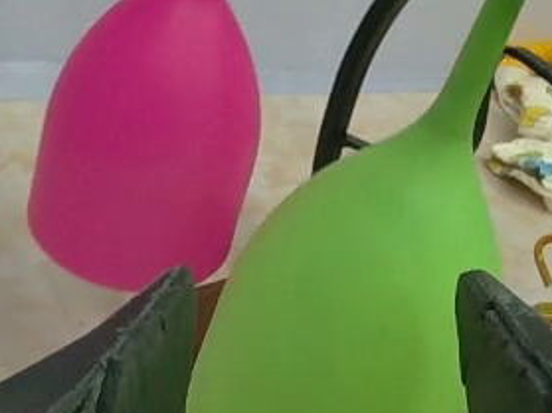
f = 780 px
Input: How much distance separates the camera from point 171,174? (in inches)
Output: 10.6 inches
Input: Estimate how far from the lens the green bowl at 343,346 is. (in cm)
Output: 19.2 centimetres
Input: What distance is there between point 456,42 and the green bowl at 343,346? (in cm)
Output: 61.6 centimetres
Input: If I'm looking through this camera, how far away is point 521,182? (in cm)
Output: 64.6 centimetres
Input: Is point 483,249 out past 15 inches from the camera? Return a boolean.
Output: false
